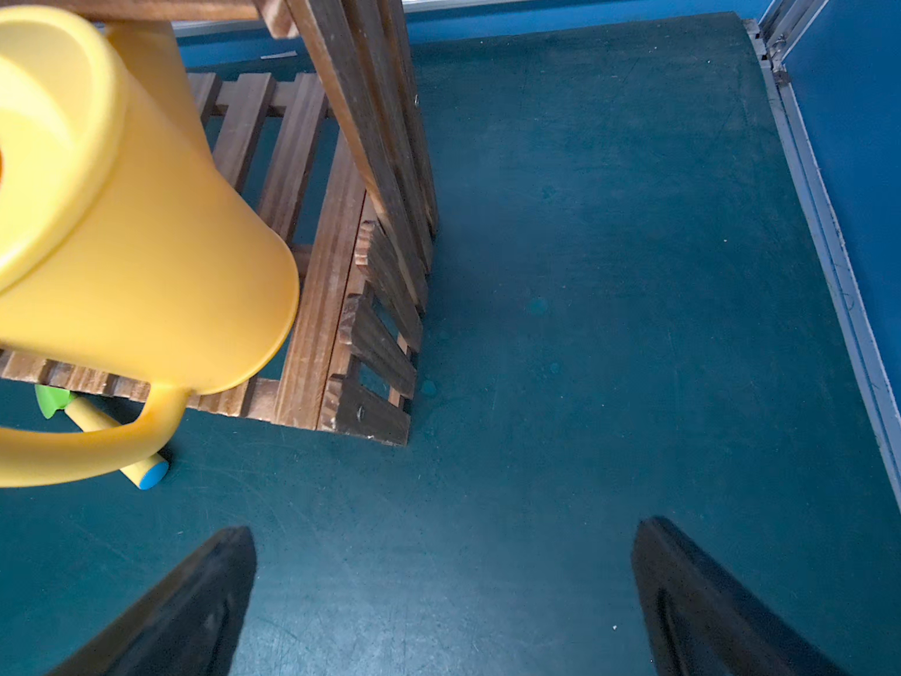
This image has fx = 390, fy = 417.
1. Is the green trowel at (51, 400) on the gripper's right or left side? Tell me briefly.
I'd say left.
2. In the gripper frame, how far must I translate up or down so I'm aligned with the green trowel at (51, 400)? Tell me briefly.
It's 12.2 cm down in the gripper's frame.
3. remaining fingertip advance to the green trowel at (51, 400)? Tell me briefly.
The green trowel at (51, 400) is 23.5 cm ahead.
